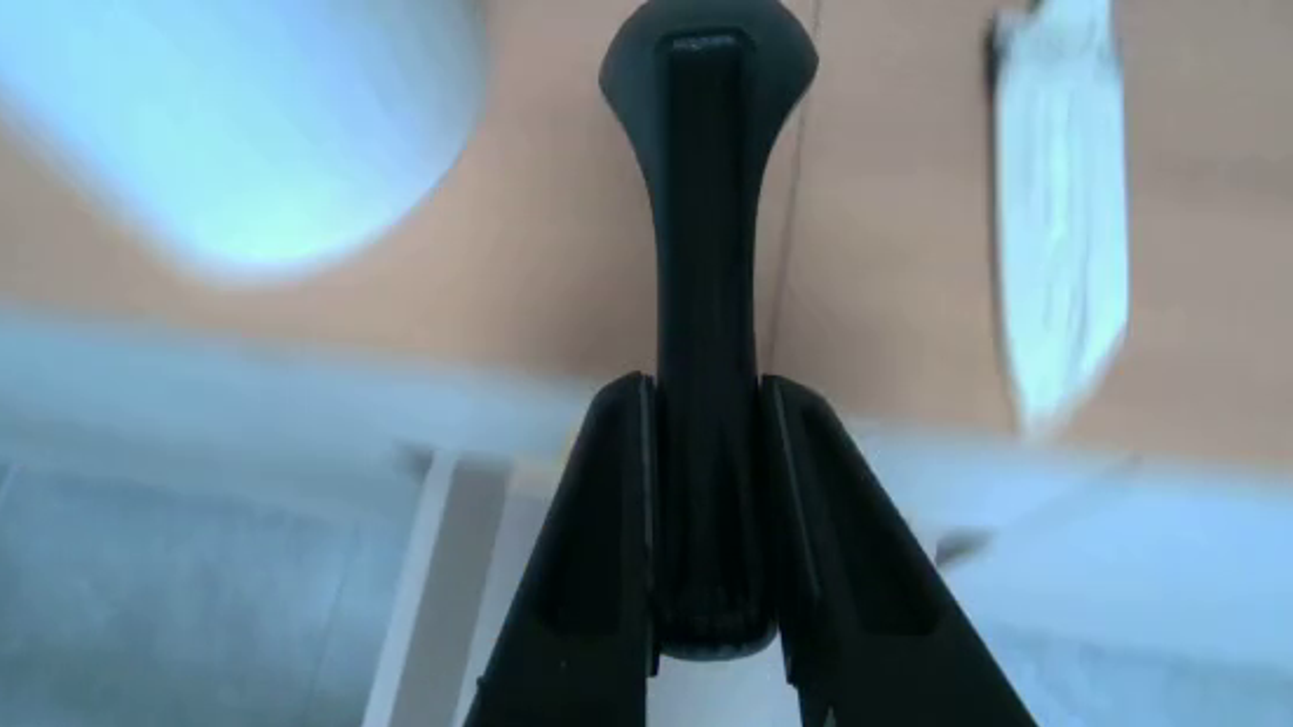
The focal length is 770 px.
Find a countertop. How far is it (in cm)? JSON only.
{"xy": [841, 235], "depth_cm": 29.9}
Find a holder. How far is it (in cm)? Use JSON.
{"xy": [259, 118], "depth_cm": 22.5}
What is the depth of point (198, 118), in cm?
21.8
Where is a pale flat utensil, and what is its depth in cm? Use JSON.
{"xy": [1061, 212], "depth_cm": 28.2}
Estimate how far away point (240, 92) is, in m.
0.215
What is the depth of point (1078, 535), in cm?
44.9
